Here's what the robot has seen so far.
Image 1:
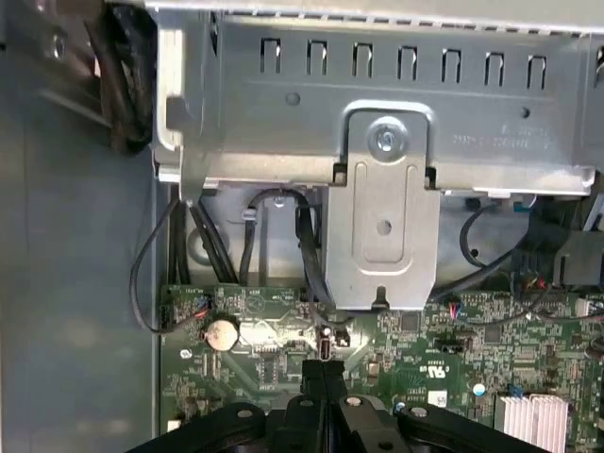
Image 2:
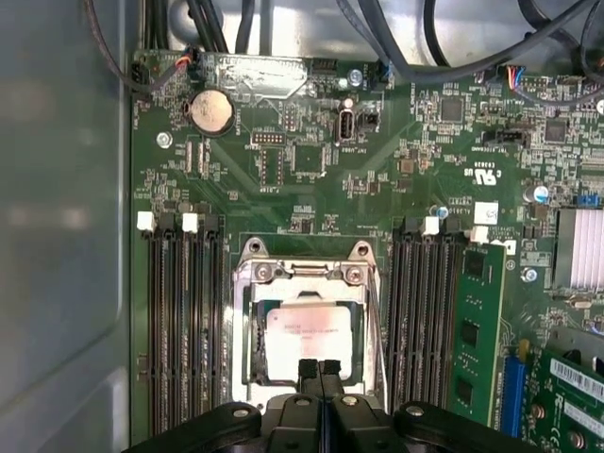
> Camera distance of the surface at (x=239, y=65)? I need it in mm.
Approx. 186 millimetres
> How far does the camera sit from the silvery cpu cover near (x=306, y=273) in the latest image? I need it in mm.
Approx. 189 millimetres
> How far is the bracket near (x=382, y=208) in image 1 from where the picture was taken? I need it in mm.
Approx. 159 millimetres
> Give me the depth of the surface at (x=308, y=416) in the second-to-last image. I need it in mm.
Approx. 103 millimetres
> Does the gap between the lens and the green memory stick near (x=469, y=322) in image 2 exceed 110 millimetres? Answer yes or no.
Yes
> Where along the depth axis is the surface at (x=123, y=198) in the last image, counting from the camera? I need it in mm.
Approx. 182 millimetres
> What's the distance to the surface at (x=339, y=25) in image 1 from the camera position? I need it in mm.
Approx. 152 millimetres
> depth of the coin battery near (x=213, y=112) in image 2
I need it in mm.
Approx. 181 millimetres
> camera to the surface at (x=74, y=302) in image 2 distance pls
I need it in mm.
Approx. 143 millimetres
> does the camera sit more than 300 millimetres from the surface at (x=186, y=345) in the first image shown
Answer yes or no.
No
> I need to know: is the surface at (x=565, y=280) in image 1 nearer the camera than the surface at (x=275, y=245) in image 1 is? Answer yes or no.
Yes
